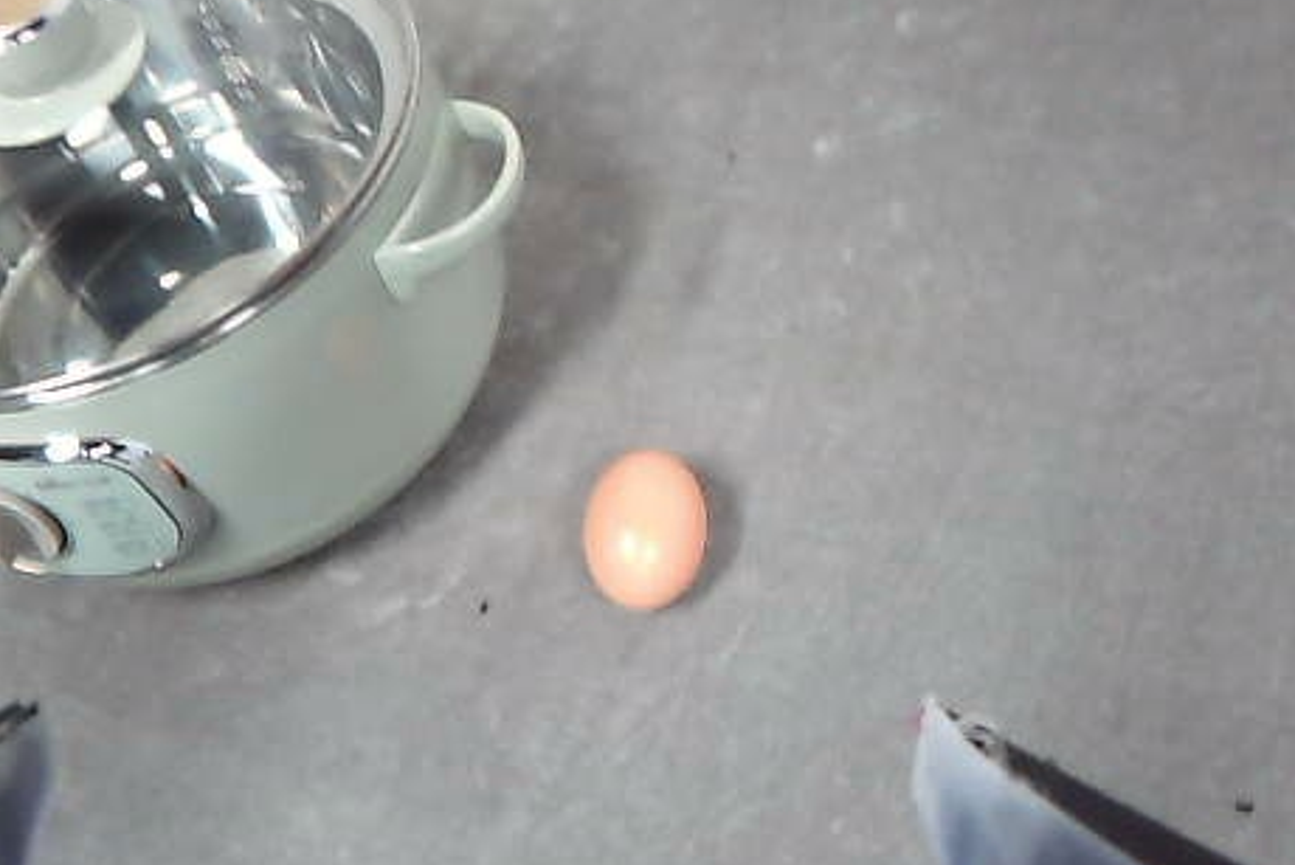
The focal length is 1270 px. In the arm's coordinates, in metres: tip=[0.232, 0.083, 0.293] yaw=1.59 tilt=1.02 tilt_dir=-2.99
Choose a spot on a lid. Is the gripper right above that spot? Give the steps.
Lid: at (111, 150)
Going straight down, the gripper lands: below the image
Error right in the image ≈ -0.202 m
Error up in the image ≈ 0.358 m
Image right, in the arm's axes = (cos(yaw), sin(yaw)) = (cos(1.59), sin(1.59)) = (-0.019, 1.000)
Image up, in the arm's axes = (-sin(yaw), cos(yaw)) = (-1.000, -0.019)
Move = error right · image right + error up · image up = -0.202 · (-0.019, 1.000) + 0.358 · (-1.000, -0.019) = (-0.354, -0.209) m
Goal = tip + move = (0.232, 0.083) + (-0.354, -0.209) = (-0.122, -0.126) m
Distance to move = √((-0.354)² + (-0.209)²) = 0.411 m
Lined up (within 0.02 m)? 0.411 ≥ 0.02, so no
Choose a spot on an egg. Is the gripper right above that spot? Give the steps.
Egg: at (648, 511)
Going straight down, the gripper lands: below the image
Error right in the image ≈ 0.002 m
Error up in the image ≈ 0.189 m
Image right, in the arm's axes = (cos(yaw), sin(yaw)) = (cos(1.59), sin(1.59)) = (-0.019, 1.000)
Image up, in the arm's axes = (-sin(yaw), cos(yaw)) = (-1.000, -0.019)
Move = error right · image right + error up · image up = 0.002 · (-0.019, 1.000) + 0.189 · (-1.000, -0.019) = (-0.189, -0.002) m
Goal = tip + move = (0.232, 0.083) + (-0.189, -0.002) = (0.043, 0.081) m
Distance to move = √((-0.189)² + (-0.002)²) = 0.189 m
Lined up (within 0.02 m)? 0.189 ≥ 0.02, so no
